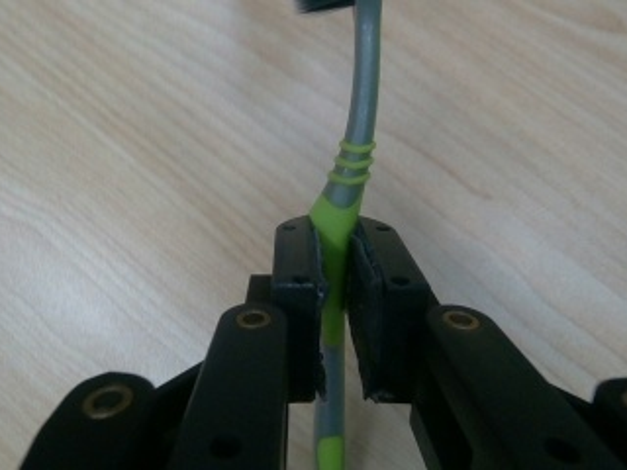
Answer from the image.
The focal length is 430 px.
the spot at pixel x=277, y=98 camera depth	167 mm
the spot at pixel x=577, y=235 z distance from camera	165 mm
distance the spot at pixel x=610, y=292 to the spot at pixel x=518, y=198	47 mm
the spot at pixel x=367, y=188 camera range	163 mm
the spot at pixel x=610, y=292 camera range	163 mm
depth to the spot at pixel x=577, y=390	156 mm
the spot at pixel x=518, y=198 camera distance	166 mm
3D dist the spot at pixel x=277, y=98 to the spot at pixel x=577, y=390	154 mm
